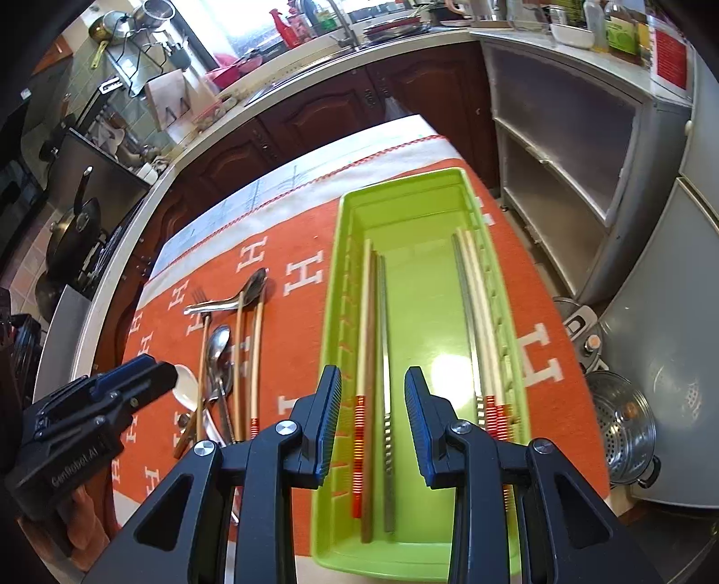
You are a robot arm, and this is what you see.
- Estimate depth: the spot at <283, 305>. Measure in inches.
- approximately 10.7 in
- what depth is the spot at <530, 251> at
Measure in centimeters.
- approximately 89.4 cm
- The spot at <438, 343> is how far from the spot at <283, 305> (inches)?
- approximately 6.3 in
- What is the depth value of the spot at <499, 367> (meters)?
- approximately 0.166 m
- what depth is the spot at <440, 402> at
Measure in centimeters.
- approximately 9.5 cm
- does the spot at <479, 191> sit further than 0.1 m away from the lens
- yes
